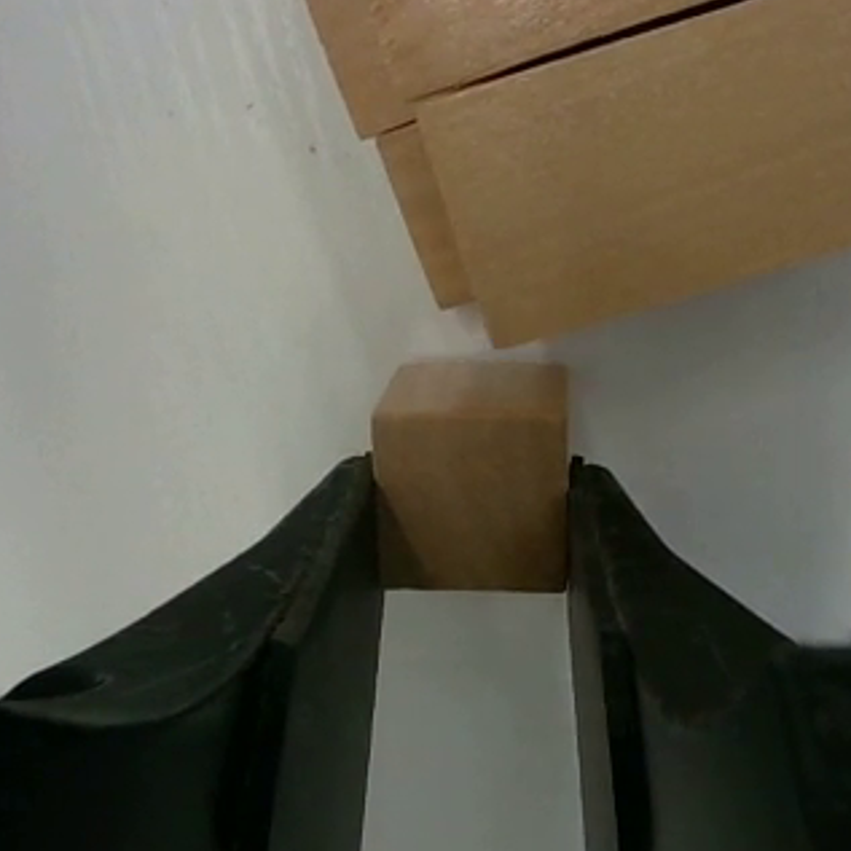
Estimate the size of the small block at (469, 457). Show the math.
Real span ≈ 3.3 cm
Edge pixels: (469, 358), (469, 589)
Apparent span = 589 - 358 = 231 px
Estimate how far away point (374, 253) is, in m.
0.153
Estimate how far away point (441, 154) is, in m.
0.100
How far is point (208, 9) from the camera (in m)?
0.145
